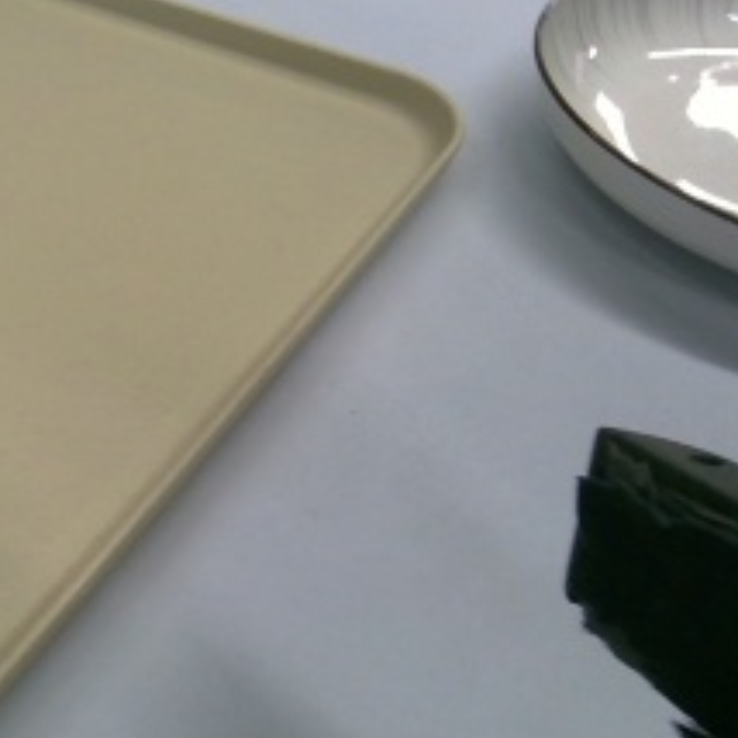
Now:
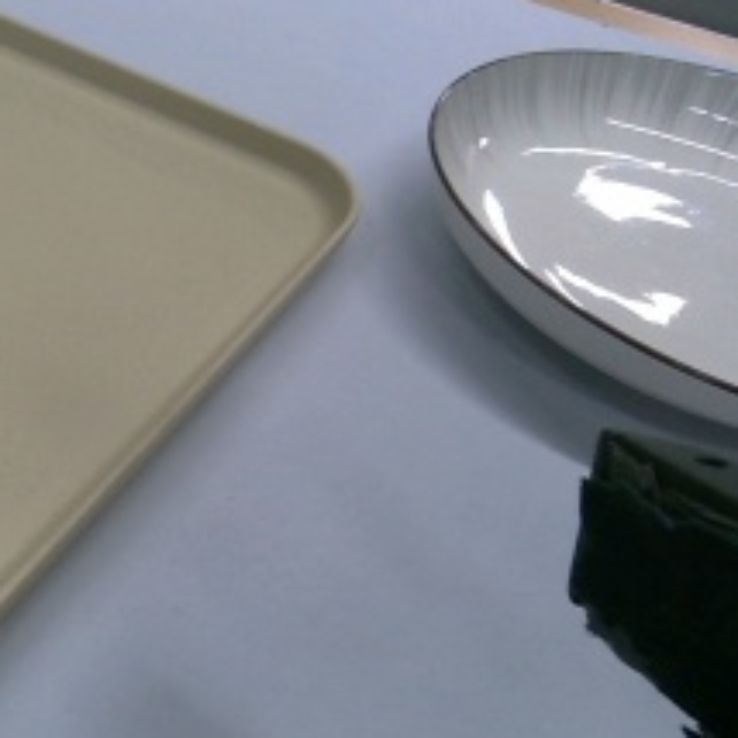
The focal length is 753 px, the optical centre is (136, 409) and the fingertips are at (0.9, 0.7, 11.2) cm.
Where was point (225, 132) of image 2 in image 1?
[321, 69]
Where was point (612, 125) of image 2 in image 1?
[735, 22]
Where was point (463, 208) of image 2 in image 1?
[578, 119]
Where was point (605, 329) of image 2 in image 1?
out of view
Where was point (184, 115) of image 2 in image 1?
[278, 57]
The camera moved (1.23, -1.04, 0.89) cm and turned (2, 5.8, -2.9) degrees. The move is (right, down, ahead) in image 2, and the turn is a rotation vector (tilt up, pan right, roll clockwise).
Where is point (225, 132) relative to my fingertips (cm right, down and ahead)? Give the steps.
Same point in image 1: (321, 69)
Lens distortion: small
Corrected for the turn = (321, 69) rotated by (-2, -5.8, 2.9) degrees = (255, 114)
Disparity in x = 255 - 225 = 30 px
Pixels from centre = 255 - 136 = 119 px
Depth = (focal length · move right - pixels from centre · move ahead) / disparity = (753 · 1.23 - 119 · 0.89) / 30 = (926.19 - 105.91) / 30 = 820.28 / 30 = 27.3 cm
Right of the camera = (x - centre x) · depth / focal length = (225 - 136) · 27.3 / 753 = 3.2 cm
Down from the camera = (y - centre y) · depth / focal length = (132 - 409) · 27.3 / 753 = -10.0 cm
From the fingertips = (right, down, depth) - fingertips = (3.2, -10.0, 27.3) - (0.9, 0.7, 11.2) = (2.3, -10.7, 16.1) cm
Is that point where the fingertips would close? no
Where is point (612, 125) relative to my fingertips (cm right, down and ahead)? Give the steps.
Same point in image 1: (735, 22)
Lens distortion: small
Corrected for the turn = (735, 22) rotated by (-2, -5.8, 2.9) degrees = (628, 107)
Disparity in y = 107 - 125 = -18 px
Pixels from centre = 107 - 409 = -302 px
Depth = (focal length · move down - pixels from centre · move ahead) / disparity = (753 · (-1.04) - (-302) · 0.89) / (-18) = (-783.12 - (-268.78)) / (-18) = -514.34 / (-18) = 28.6 cm
Right of the camera ≈ 18.3 cm
Down from the camera ≈ -10.9 cm
From the fingertips = (right, down, depth) - fingertips = (18.3, -10.9, 28.6) - (0.9, 0.7, 11.2) = (17.4, -11.6, 17.4) cm
Is that point where the fingertips would close? no
